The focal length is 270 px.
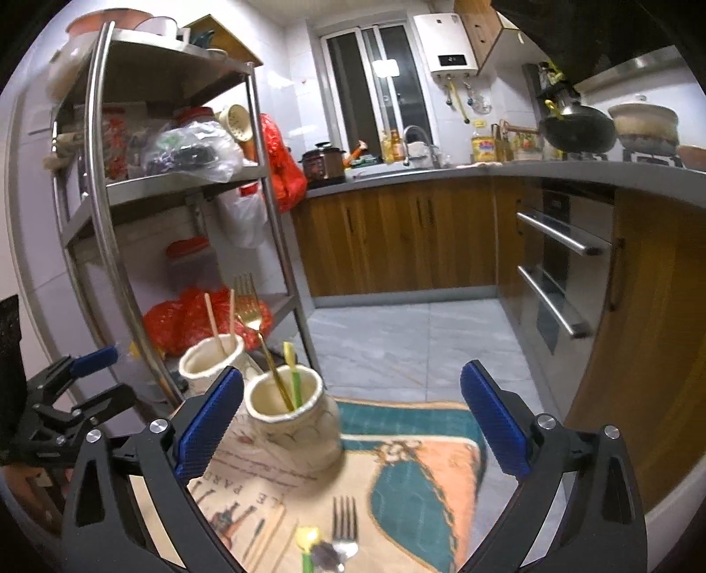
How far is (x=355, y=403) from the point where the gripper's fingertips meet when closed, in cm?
23.4

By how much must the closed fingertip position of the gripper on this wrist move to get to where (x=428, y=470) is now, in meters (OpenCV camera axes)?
(0.073, 0.142, 0.092)

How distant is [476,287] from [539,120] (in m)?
1.21

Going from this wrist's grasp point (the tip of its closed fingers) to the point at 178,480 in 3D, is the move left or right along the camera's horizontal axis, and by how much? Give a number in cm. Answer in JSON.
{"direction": "left", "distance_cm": 4.5}

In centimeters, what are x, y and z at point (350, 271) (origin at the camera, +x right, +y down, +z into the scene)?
(-1.8, -12.1, 167.4)

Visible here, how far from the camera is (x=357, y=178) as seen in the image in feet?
5.92

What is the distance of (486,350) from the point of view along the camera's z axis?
1.11 m

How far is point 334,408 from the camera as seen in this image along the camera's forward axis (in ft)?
0.83

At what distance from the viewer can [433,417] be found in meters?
0.28

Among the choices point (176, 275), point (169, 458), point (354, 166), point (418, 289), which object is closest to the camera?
point (169, 458)

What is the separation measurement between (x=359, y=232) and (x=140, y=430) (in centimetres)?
143.6

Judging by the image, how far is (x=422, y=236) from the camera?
1.47 m

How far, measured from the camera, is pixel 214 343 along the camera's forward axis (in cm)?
28.9

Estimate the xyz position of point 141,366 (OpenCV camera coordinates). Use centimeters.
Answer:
(-49.1, 17.3, 47.2)

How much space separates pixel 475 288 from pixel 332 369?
951 millimetres

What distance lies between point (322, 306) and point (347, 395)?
86.7cm

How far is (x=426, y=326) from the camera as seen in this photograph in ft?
4.62

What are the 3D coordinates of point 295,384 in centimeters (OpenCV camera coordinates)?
(-6.0, 9.6, 26.5)

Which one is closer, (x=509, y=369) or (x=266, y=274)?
(x=509, y=369)

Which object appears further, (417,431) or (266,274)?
(266,274)

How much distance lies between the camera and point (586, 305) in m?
0.47

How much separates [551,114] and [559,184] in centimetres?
36.0

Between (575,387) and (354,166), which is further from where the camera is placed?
(354,166)

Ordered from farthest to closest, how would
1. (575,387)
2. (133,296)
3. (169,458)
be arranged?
1. (575,387)
2. (133,296)
3. (169,458)

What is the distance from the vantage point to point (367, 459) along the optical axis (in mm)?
253

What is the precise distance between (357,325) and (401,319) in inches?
10.02

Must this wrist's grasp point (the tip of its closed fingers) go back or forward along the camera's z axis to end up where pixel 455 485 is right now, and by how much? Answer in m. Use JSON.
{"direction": "forward", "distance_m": 0.068}
